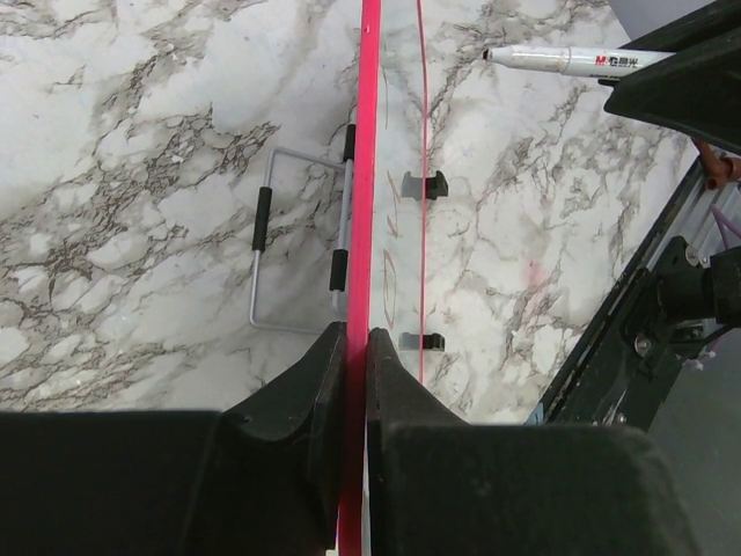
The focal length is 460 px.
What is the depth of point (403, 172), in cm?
44.6
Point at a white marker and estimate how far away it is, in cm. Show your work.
Pixel: (580, 63)
Endpoints: (484, 58), (646, 66)
Size in pixels = √((646 − 484)² + (66 − 58)²) = 162 px
Real size ≈ 5.7 cm
Distance from the camera = focal length × real size ÷ size in pixels = 460 × 5.7 ÷ 162 = 16.2 cm
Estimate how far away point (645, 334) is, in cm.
56.3
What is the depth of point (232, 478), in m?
0.03
